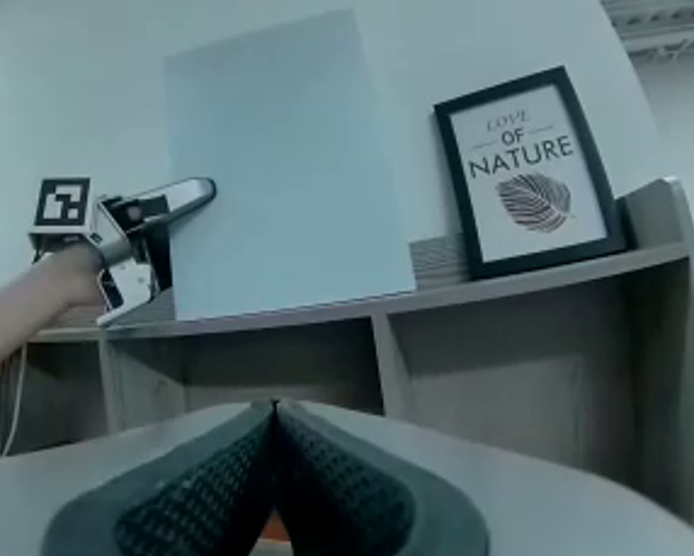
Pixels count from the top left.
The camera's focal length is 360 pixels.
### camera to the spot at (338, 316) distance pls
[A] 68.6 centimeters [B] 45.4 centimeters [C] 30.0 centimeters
C

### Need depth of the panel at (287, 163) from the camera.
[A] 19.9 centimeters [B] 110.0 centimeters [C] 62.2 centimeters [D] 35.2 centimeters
D

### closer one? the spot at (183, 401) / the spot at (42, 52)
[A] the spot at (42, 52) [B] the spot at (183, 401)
B

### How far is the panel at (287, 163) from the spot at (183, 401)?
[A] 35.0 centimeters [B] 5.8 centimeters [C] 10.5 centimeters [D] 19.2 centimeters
A

